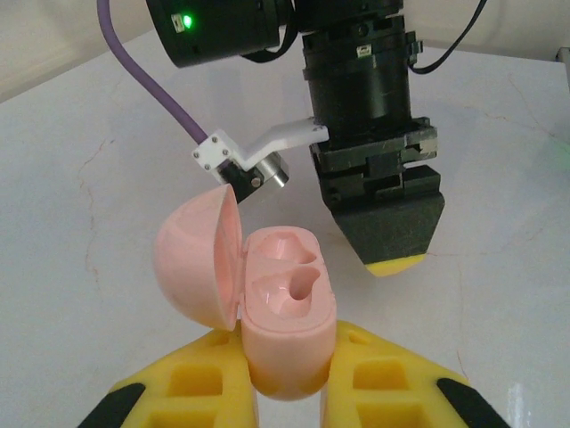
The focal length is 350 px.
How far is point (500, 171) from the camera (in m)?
0.339
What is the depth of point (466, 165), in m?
0.348
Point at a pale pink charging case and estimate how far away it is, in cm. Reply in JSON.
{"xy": [273, 275], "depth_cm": 8.1}
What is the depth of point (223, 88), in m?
0.491
